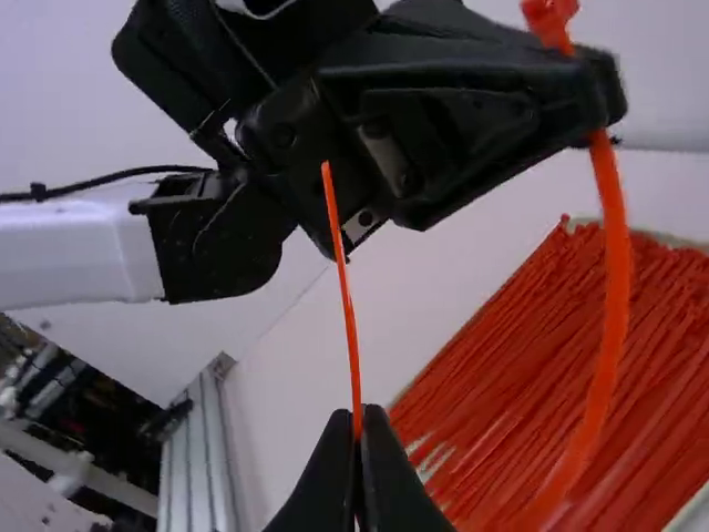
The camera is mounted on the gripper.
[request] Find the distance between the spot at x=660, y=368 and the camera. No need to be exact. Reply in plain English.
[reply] In camera coordinates, the spot at x=660, y=368 has a depth of 33 cm.
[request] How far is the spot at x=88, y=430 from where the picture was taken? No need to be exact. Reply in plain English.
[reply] The spot at x=88, y=430 has a depth from the camera of 160 cm.
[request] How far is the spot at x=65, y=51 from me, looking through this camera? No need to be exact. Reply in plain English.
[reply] From the viewpoint of this photo, the spot at x=65, y=51 is 61 cm away.
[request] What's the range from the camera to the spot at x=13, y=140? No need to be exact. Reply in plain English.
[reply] The spot at x=13, y=140 appears at a camera distance of 62 cm.
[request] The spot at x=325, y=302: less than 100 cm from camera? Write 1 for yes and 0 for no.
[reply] 1
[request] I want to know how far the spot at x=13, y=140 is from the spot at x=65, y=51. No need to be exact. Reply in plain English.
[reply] From the spot at x=13, y=140 to the spot at x=65, y=51 it is 15 cm.
